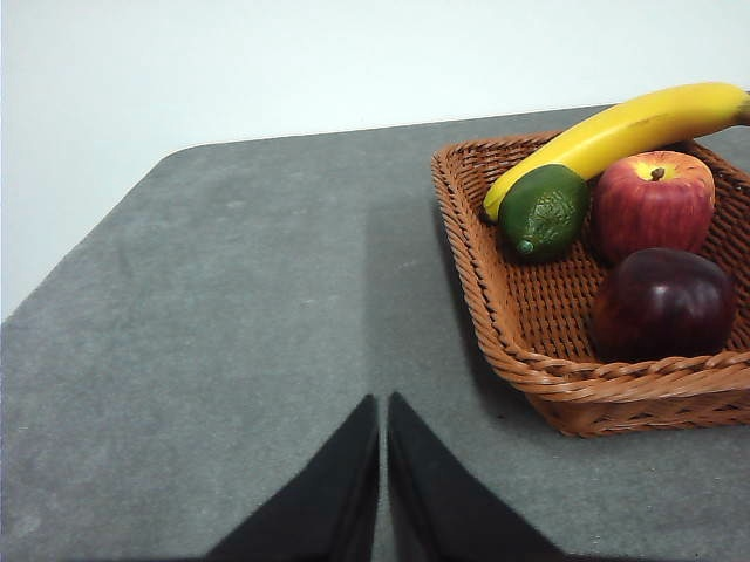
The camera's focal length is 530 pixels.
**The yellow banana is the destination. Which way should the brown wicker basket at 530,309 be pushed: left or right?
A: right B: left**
A

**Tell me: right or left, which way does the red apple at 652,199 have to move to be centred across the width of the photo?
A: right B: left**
B

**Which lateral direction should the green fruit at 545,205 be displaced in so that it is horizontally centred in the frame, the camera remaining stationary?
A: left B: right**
A

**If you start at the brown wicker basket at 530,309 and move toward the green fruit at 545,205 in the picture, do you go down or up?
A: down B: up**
B

